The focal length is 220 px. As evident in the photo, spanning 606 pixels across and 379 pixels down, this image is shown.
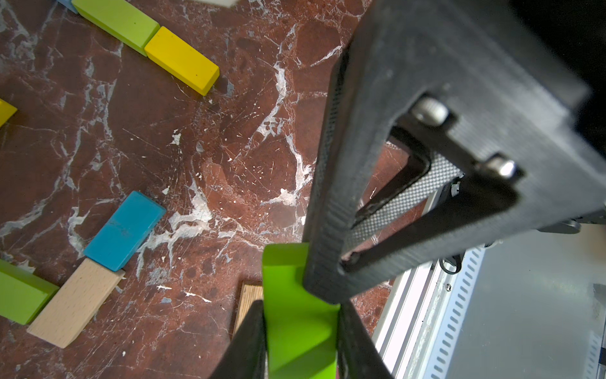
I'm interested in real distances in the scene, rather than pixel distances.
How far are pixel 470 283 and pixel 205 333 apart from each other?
375mm

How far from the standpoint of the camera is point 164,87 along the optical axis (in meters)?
0.22

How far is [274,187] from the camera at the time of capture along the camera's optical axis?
0.25 metres

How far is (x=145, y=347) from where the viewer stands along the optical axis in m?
0.20

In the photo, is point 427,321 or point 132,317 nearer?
point 132,317

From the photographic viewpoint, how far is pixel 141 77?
214 millimetres

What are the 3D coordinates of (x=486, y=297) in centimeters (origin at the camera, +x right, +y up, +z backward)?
(29.2, -16.1, -34.6)

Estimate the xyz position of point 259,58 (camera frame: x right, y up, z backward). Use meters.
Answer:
(-0.051, 0.145, -0.255)

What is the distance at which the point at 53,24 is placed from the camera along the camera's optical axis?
0.19m

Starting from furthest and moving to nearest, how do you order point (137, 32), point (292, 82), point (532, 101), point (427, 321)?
point (427, 321) → point (292, 82) → point (137, 32) → point (532, 101)

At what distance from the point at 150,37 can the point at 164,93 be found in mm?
47

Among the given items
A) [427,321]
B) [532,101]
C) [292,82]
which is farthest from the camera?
[427,321]

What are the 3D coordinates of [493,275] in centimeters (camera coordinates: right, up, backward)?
(31.1, -13.1, -35.5)

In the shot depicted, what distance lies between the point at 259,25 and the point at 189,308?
0.991 ft

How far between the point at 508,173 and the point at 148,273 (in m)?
0.26

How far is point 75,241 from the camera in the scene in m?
0.19

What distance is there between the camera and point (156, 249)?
0.681 ft

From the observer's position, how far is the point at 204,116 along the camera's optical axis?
0.23 m

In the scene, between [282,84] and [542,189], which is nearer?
[542,189]

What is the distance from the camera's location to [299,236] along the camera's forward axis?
0.26m

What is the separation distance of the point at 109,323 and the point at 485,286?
48.9 centimetres

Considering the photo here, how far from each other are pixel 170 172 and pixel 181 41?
0.12 m
